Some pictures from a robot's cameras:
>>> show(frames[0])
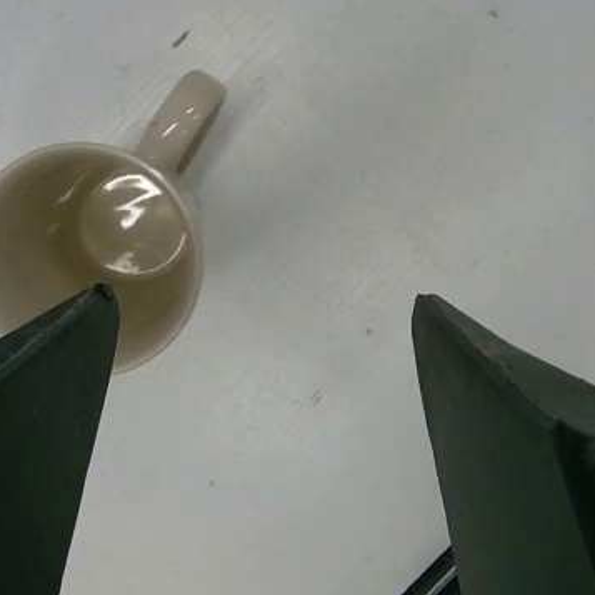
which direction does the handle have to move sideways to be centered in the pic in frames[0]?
right
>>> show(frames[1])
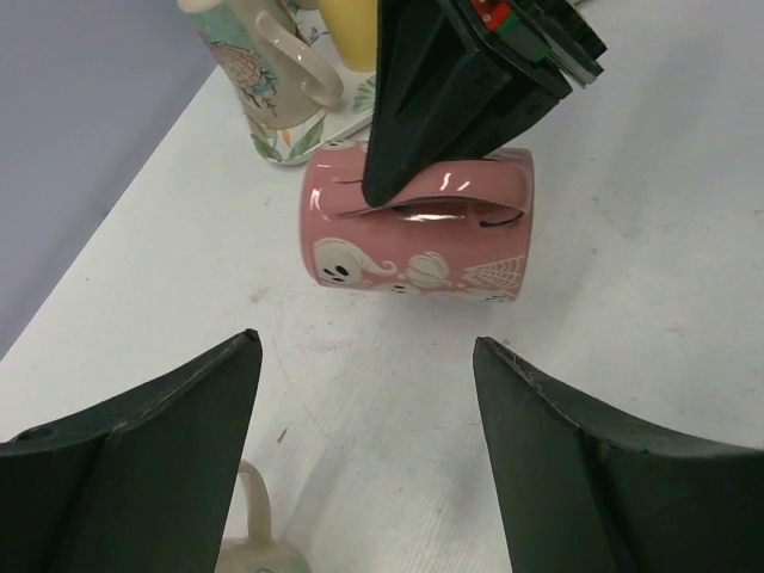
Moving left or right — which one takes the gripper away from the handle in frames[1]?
right
